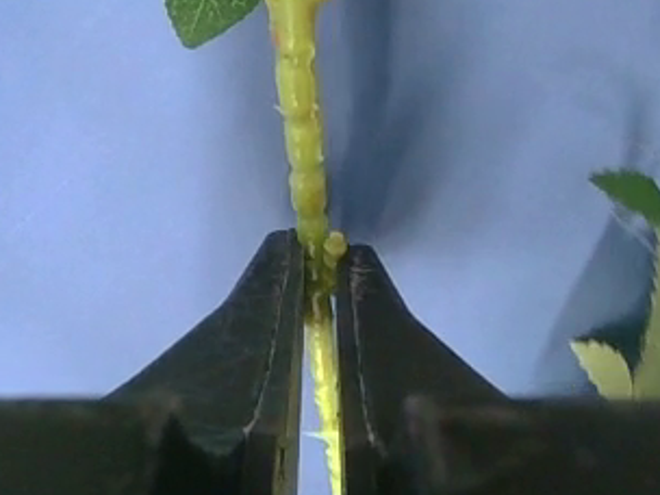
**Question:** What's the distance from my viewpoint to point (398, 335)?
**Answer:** 0.099 m

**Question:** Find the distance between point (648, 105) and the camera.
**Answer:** 0.133 m

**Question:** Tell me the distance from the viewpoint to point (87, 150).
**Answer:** 0.148 m

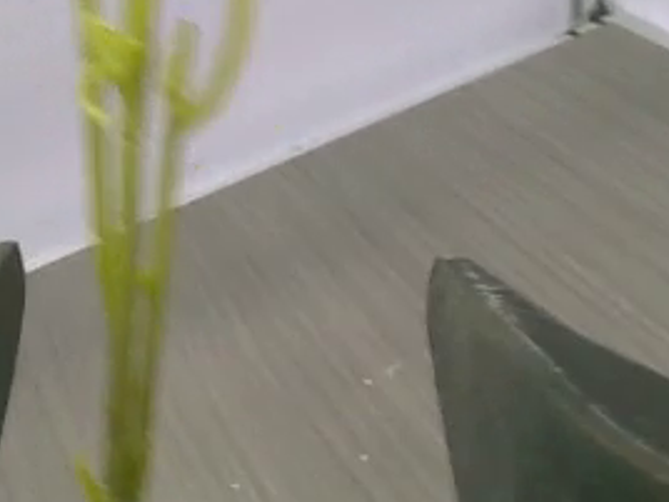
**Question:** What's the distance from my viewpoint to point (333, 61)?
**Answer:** 0.840 m

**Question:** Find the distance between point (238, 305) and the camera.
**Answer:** 0.663 m

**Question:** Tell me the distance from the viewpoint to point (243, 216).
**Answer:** 0.739 m

